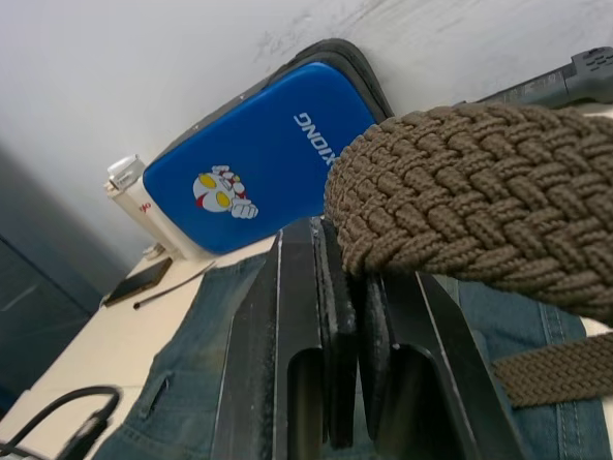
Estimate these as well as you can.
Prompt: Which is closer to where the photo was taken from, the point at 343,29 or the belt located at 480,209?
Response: The belt located at 480,209.

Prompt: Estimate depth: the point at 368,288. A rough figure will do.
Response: 67mm.

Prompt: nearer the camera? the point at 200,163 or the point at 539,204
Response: The point at 539,204.

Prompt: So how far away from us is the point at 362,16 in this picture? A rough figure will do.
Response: 529mm.

